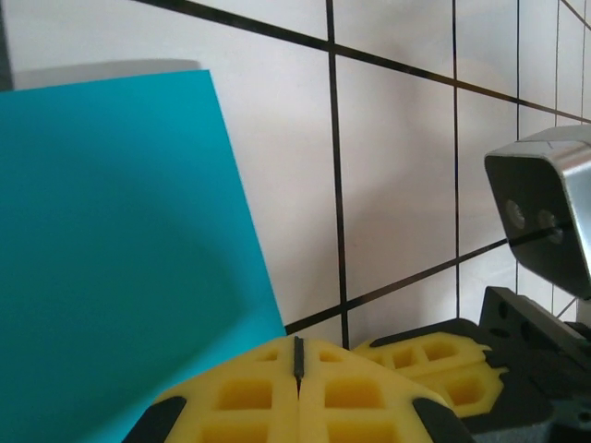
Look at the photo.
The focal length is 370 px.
Question: Range to the surface at (x=127, y=387) (meters)?
Answer: 0.088

Question: what depth is the surface at (x=583, y=161) at
Report lengths in meters.
Answer: 0.089

Question: Pick the farther one: the surface at (x=473, y=221) or the surface at (x=76, y=227).
Answer: surface at (x=473, y=221)

Question: Which is the closer of the two, the surface at (x=436, y=96) or the surface at (x=211, y=378)?
Answer: surface at (x=211, y=378)

Question: Camera-to-surface at (x=528, y=17) range (meters)?
Answer: 0.273

